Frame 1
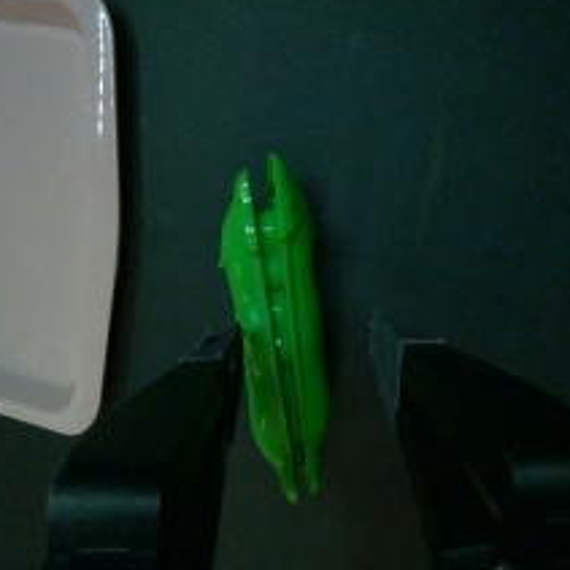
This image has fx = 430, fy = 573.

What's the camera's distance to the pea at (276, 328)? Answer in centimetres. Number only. 14.1
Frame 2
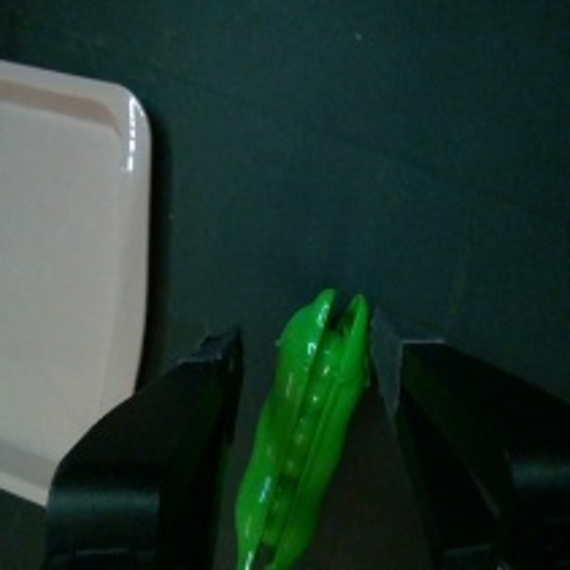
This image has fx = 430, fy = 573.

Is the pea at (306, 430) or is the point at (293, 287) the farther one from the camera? point at (293, 287)
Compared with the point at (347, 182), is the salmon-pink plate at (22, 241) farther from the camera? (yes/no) yes
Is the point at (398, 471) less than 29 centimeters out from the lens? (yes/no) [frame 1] yes
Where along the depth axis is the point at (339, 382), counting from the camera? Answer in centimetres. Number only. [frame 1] 16.4
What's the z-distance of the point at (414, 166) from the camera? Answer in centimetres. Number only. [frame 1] 14.9
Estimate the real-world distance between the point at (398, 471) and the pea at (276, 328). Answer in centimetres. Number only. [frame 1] 6.5
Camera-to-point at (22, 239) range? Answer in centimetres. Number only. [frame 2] 20.2
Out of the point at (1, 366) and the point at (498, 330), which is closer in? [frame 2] point at (498, 330)
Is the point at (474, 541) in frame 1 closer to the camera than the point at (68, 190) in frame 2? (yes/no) yes
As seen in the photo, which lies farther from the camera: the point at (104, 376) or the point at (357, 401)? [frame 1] point at (104, 376)
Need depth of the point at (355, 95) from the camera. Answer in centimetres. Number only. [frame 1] 15.3
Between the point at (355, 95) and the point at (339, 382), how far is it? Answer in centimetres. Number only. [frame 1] 8.0
